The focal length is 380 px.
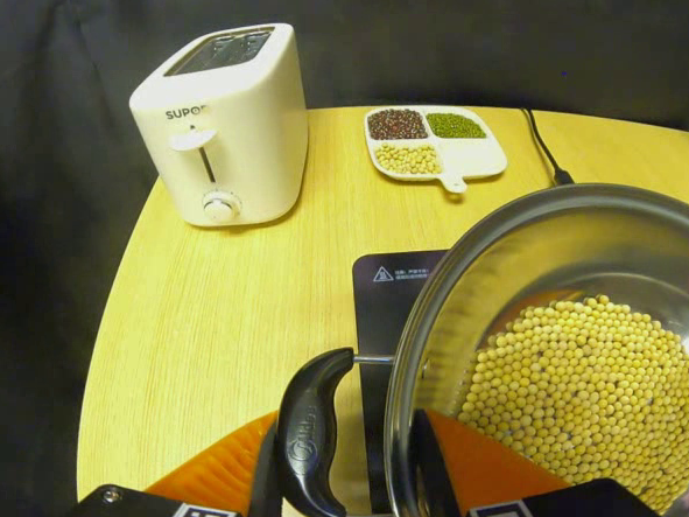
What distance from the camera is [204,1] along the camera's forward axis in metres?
0.339

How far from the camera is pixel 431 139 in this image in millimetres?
401

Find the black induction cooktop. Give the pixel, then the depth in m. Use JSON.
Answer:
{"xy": [389, 294], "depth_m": 0.246}

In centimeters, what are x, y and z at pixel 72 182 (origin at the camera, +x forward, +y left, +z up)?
(42.0, 38.9, 12.1)

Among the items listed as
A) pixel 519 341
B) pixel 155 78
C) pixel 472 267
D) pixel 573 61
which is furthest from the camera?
pixel 573 61

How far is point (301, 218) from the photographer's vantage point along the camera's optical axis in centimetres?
34.5

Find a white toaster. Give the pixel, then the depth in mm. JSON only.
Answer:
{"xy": [224, 125], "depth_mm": 258}

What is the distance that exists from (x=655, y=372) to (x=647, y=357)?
0.042ft

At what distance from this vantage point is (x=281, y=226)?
0.339 metres

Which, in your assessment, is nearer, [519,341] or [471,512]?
[471,512]

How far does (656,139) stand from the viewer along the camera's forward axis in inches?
16.69

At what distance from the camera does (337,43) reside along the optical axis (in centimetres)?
40.8

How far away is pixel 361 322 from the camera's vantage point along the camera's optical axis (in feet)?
0.780

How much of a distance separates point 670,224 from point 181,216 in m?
0.401

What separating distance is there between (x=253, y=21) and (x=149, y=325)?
41.7 cm

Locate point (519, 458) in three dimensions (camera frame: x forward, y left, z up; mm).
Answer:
(90, -53, -70)

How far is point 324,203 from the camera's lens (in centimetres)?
35.7

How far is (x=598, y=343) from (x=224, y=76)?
1.042ft

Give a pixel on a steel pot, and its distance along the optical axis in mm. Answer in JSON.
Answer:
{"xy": [655, 259], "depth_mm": 169}

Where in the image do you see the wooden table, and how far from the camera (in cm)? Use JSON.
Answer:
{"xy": [189, 329], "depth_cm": 27.1}
